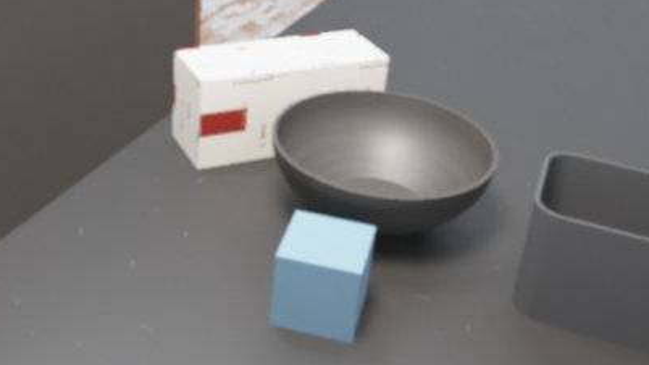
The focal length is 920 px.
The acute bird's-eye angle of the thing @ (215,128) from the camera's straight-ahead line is 59°.
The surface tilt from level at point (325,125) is 60°.
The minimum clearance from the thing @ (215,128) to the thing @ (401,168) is 0.9 cm.
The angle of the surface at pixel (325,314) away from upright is 0°.
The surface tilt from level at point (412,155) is 42°.
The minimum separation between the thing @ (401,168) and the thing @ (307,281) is 1.8 cm.
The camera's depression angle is 31°.
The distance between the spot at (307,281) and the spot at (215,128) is 16.0 cm.
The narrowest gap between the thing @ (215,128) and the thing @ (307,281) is 11.7 cm.
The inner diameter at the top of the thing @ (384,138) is 12.5 cm.
